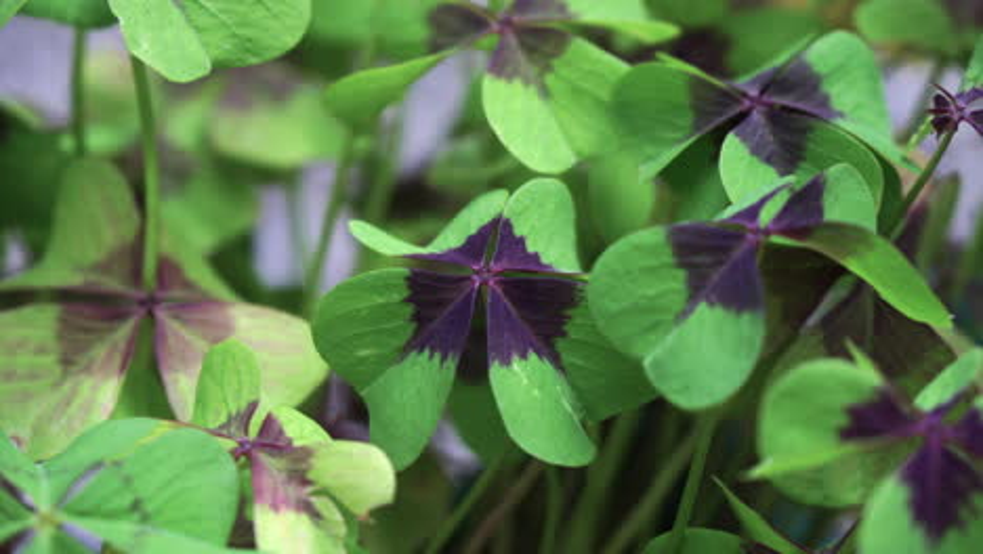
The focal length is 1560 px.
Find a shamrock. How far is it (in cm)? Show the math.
Pixel: (731, 288)
Opposite edges: (601, 330), (874, 233)
Apparent size = sqrt((874 - 601)^2 + (330 - 233)^2) = 290 px
Physical size ≈ 4.6 cm
Depth = focal length * physical size / apparent size = 1560 * 4.6 / 290 = 24.7 cm
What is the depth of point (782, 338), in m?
0.282
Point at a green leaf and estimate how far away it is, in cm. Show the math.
Pixel: (164, 489)
Opposite edges: (64, 504), (238, 481)
Apparent size = sqrt((238 - 64)^2 + (504 - 481)^2) = 176 px
Physical size ≈ 2.7 cm
Depth = focal length * physical size / apparent size = 1560 * 2.7 / 176 = 23.9 cm
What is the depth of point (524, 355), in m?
0.274
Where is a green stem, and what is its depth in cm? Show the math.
Pixel: (148, 175)
Opposite edges: (141, 61), (152, 290)
Apparent size = sqrt((152 - 141)^2 + (290 - 61)^2) = 229 px
Physical size ≈ 4.6 cm
Depth = focal length * physical size / apparent size = 1560 * 4.6 / 229 = 31.3 cm
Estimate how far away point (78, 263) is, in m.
0.335
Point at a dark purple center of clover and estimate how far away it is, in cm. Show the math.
Pixel: (498, 292)
Opposite edges: (408, 301), (578, 296)
Apparent size = sqrt((578 - 408)^2 + (301 - 296)^2) = 170 px
Physical size ≈ 3.1 cm
Depth = focal length * physical size / apparent size = 1560 * 3.1 / 170 = 28.4 cm
